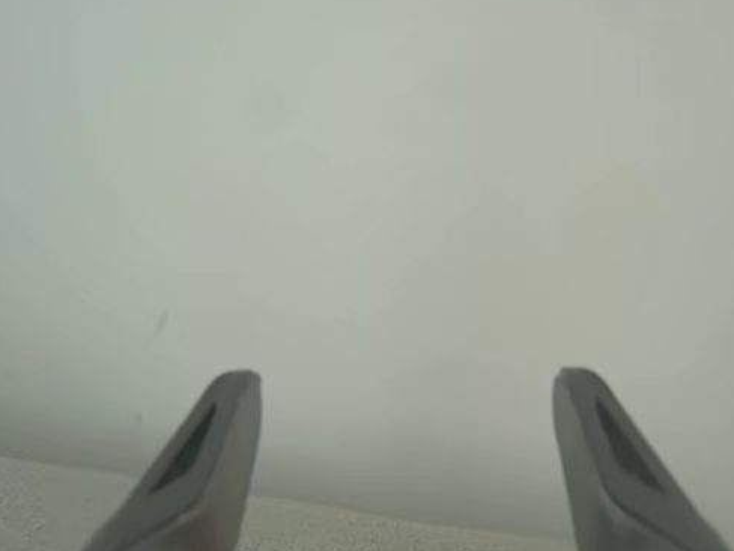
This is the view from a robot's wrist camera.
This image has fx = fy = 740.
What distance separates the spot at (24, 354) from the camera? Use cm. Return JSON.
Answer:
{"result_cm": 49.5}
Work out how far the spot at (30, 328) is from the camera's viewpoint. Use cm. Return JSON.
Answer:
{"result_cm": 48.2}
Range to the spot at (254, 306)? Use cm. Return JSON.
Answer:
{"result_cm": 43.4}
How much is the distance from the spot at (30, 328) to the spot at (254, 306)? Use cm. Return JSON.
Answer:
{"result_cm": 15.6}
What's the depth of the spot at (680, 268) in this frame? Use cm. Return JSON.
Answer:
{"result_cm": 36.2}
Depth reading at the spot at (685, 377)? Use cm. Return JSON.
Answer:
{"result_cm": 39.7}
